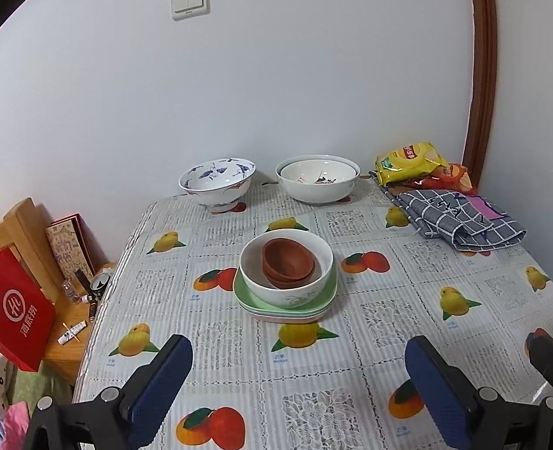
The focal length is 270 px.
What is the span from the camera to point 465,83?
23.24 inches

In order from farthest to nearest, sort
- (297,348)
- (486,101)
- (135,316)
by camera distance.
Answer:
(486,101), (135,316), (297,348)

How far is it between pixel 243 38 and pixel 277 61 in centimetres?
10.7

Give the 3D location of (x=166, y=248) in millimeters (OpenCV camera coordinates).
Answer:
(-226, 43, 516)

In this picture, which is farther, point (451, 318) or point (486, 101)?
point (486, 101)

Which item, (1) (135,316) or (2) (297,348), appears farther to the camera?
(1) (135,316)

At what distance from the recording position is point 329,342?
313 millimetres

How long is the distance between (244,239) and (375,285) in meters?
0.258

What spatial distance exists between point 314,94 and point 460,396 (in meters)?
0.694

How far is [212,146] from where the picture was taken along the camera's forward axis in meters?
0.677

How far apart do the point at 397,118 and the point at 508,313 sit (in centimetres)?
57.7

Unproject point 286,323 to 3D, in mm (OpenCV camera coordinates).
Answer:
(13, 133, 346)

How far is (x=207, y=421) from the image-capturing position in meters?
0.235

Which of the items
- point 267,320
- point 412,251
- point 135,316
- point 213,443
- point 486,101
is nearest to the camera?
point 213,443

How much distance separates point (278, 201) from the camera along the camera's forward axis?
0.634m

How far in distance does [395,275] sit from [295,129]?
45.3 centimetres

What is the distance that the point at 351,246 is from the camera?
47.2cm

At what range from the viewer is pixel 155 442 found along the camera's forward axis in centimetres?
20.7

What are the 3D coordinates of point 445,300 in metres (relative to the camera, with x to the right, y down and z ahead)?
(0.263, 0.110, 0.345)

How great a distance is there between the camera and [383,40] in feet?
1.789

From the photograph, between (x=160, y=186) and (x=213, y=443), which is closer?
(x=213, y=443)

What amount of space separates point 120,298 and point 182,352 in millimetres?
399

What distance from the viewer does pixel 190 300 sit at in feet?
1.299
